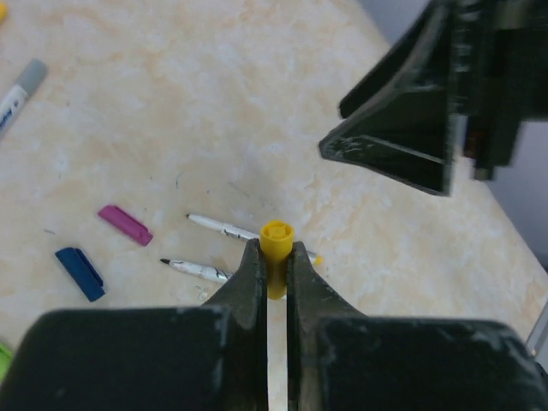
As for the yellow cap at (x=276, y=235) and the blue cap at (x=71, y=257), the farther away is the blue cap.
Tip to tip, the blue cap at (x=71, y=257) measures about 4.1 cm.
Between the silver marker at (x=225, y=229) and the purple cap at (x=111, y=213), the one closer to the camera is the purple cap.
